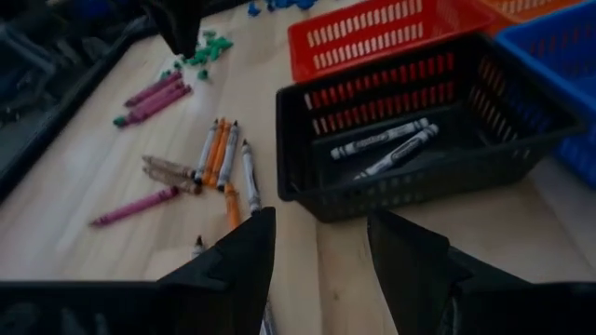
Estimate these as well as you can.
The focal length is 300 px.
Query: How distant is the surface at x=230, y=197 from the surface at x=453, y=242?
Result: That's roughly 0.164 m.
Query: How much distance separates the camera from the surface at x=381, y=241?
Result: It's 0.092 m away.
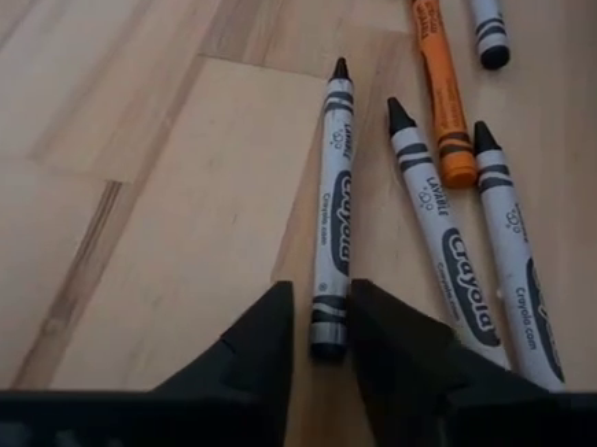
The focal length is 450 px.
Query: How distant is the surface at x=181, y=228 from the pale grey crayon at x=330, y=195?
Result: That's roughly 0.041 m.
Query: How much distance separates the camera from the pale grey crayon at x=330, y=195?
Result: It's 0.118 m away.
